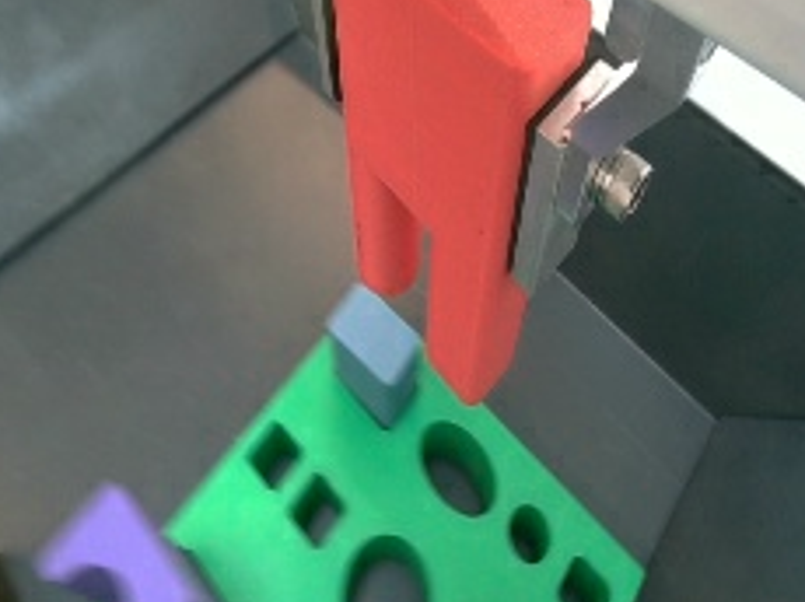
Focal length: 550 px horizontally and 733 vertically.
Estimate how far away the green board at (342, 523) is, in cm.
33.8
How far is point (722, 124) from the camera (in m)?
0.345
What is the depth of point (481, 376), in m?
0.173
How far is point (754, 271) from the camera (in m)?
0.362
